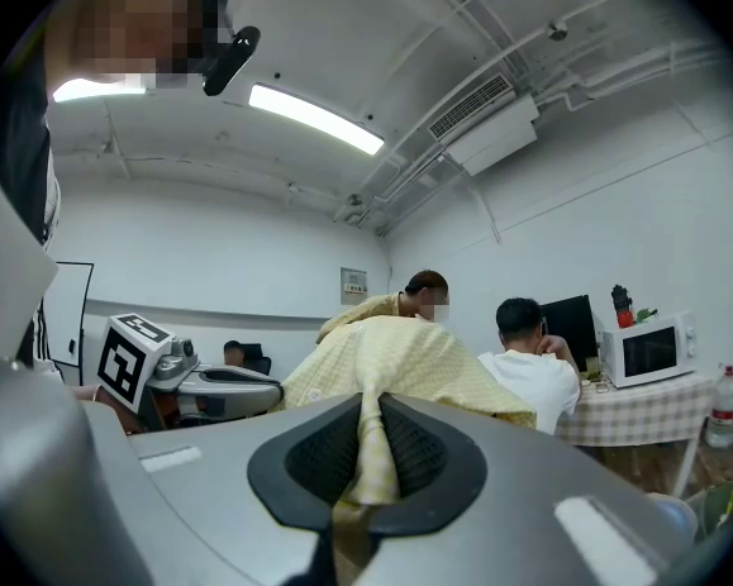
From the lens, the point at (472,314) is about 204.3 centimetres away.
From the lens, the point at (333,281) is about 278.2 centimetres away.
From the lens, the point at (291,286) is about 243.9 centimetres away.
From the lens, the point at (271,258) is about 236.7 centimetres away.
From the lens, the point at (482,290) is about 197.1 centimetres away.
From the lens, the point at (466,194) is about 218.0 centimetres away.
